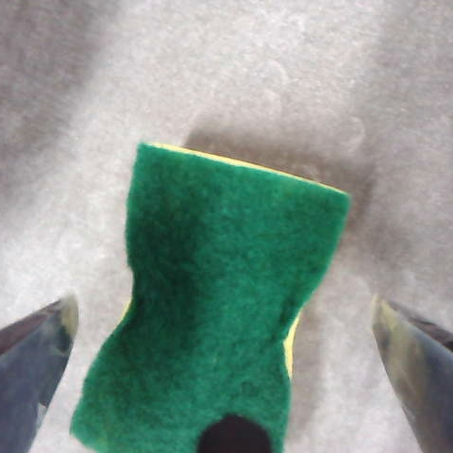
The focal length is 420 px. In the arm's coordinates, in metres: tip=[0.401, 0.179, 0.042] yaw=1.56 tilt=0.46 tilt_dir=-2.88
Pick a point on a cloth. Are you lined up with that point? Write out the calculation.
Cloth: at (211, 312)
Spot straight below the gripper: (227, 307)
Error right in the image ≈ -0.004 m
Error up in the image ≈ -0.001 m
Image right, in the arm's axes = (cos(yaw), sin(yaw)) = (cos(1.56), sin(1.56)) = (0.011, 1.000)
Image up, in the arm's axes = (-sin(yaw), cos(yaw)) = (-1.000, 0.011)
Move = error right · image right + error up · image up = -0.004 · (0.011, 1.000) + (-0.001) · (-1.000, 0.011) = (0.001, -0.004) m
New position = tip + move = (0.401, 0.179) + (0.001, -0.004) = (0.402, 0.175) m
Length of the move = √(0.001² + (-0.004)²) = 0.004 m
Lined up (within 0.02 m)? 0.004 < 0.02, so yes
